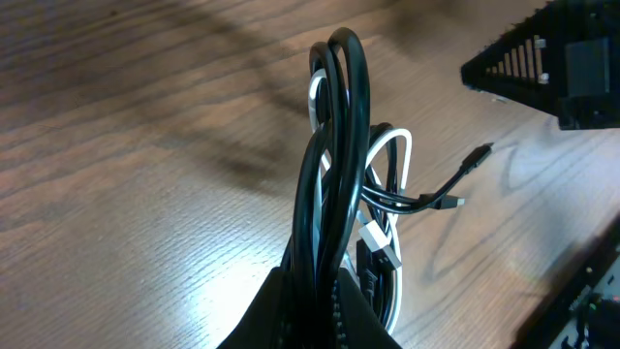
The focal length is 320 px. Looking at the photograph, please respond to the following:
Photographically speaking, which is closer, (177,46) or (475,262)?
(177,46)

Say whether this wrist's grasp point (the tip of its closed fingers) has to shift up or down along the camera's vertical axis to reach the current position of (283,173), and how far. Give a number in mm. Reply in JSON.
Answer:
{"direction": "up", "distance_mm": 35}

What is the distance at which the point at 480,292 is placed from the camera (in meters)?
0.347

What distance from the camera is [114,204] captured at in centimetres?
20.5

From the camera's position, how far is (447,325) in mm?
327

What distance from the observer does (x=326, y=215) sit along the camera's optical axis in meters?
0.087

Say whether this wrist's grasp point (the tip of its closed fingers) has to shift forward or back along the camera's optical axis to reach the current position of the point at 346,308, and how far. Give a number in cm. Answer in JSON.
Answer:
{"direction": "back", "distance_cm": 2.7}

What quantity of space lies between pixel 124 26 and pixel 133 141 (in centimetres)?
7.5

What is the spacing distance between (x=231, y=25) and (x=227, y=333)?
0.230m

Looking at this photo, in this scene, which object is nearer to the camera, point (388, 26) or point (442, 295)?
point (388, 26)

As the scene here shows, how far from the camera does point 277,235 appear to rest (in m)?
0.251

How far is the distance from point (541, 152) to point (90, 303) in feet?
1.552

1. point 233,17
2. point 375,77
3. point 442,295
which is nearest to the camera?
point 233,17

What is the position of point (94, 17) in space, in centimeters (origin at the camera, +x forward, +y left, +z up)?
(19.8, 13.8, 10.0)

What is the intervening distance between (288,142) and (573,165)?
15.60 inches

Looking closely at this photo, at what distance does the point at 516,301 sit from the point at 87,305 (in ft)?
1.410

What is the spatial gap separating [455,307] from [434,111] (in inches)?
8.18

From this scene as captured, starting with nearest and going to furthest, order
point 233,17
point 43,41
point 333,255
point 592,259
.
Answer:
point 333,255, point 43,41, point 233,17, point 592,259

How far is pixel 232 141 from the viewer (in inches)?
9.24

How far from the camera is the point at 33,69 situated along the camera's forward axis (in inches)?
7.35

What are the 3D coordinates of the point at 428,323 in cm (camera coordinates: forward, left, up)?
(31.7, -11.8, -15.0)

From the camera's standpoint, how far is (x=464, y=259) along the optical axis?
13.19 inches

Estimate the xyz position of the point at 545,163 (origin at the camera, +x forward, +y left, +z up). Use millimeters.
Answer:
(386, -289, 14)

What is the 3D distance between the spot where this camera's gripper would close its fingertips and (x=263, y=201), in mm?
155

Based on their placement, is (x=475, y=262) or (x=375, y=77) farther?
(x=475, y=262)

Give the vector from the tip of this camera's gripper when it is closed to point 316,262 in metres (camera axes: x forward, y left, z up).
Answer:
(-0.010, -0.002, 0.010)

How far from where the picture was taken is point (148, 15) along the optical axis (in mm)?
210
